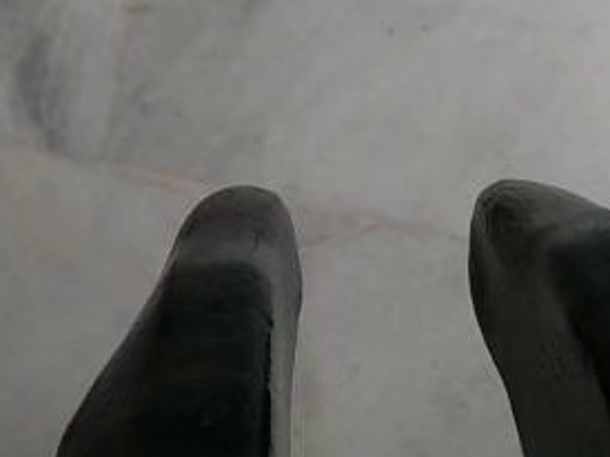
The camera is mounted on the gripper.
measured depth of the spot at pixel (531,100) (centimeters) = 65.1
sensor-to-spot at pixel (378,200) distance (centimeters) = 65.2
the spot at pixel (475,34) depth (centimeters) = 65.0
3D dist the spot at pixel (378,200) to the spot at pixel (475,34) (centimeters) = 14.2
line length the spot at pixel (440,449) to the spot at pixel (531,100) (centimeters) = 25.9
sensor-to-spot at pixel (74,14) distance (centimeters) = 65.2
the spot at pixel (440,449) depth (centimeters) = 65.4
